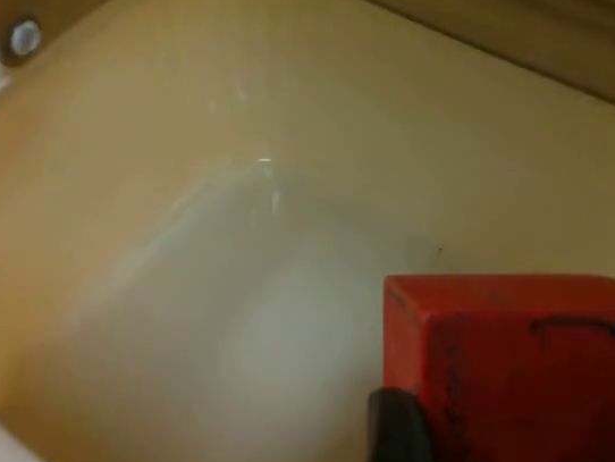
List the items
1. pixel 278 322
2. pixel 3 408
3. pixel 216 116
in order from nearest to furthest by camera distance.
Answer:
pixel 3 408 < pixel 278 322 < pixel 216 116

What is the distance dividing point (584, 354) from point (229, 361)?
0.239 metres

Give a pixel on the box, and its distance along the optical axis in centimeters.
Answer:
(218, 334), 33.6 centimeters

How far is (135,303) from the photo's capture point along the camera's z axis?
34.4cm

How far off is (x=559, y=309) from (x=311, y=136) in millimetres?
280

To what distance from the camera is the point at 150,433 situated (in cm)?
30.5

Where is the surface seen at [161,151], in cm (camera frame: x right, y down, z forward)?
(-7.6, -4.1, 36.0)

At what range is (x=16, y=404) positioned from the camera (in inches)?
12.14

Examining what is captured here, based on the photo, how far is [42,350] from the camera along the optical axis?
32.5 cm

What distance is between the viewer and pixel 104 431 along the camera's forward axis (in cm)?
30.4

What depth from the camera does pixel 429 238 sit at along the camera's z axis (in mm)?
377

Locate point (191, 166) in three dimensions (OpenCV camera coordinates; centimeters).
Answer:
(-6.5, -3.6, 38.6)

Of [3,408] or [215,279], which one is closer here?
[3,408]

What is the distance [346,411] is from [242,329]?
0.212 ft

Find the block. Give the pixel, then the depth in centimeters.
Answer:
[527,391], 10.6 centimeters

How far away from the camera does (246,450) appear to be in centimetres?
30.2

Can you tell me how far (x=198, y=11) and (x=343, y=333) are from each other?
0.547 feet

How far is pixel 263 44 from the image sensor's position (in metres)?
0.343

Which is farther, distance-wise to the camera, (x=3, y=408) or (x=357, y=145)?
(x=357, y=145)
